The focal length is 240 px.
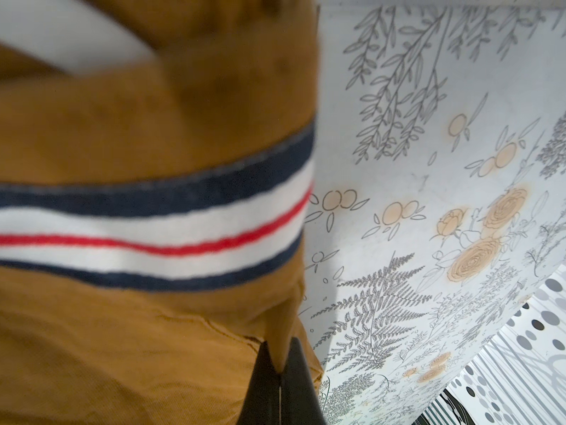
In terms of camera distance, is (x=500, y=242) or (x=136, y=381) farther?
(x=500, y=242)

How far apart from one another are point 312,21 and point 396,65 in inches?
1.33

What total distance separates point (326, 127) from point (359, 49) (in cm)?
2.3

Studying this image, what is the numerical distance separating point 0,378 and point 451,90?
184 mm

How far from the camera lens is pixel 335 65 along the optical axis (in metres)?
0.07

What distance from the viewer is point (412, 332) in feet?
0.70

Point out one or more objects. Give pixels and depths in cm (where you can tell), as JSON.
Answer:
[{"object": "pants", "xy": [79, 349], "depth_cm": 8.5}, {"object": "striped waistband", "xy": [152, 224]}]

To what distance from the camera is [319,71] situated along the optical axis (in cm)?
7.3

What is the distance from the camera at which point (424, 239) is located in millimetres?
140

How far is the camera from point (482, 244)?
0.17 meters

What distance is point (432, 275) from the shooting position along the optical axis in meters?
0.17

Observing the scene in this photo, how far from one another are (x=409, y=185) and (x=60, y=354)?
154mm

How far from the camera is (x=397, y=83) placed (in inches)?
3.33

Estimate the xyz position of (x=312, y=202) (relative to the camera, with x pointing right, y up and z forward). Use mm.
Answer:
(12, 4, 101)

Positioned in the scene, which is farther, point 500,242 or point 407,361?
point 407,361

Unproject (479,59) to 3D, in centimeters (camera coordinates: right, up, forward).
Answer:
(7.2, 5.3, 9.0)

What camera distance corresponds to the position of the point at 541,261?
0.703 ft

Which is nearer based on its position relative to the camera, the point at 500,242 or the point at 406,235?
the point at 406,235
